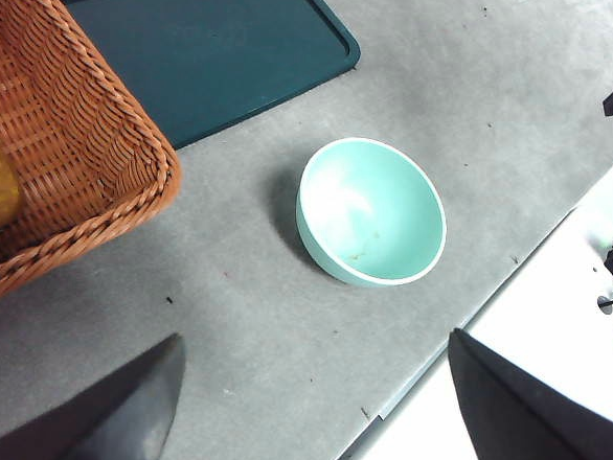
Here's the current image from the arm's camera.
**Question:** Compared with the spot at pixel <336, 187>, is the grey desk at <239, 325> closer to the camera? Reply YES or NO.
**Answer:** YES.

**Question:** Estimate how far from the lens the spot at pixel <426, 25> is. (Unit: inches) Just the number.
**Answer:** 21.9

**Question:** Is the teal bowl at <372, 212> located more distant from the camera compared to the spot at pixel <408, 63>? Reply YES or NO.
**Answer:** NO.

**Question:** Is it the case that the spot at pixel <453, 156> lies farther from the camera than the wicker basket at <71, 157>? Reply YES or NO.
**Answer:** YES.

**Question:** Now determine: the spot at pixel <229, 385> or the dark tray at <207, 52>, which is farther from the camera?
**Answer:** dark tray at <207, 52>

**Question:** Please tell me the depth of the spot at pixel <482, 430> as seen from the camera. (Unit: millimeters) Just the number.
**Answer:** 101

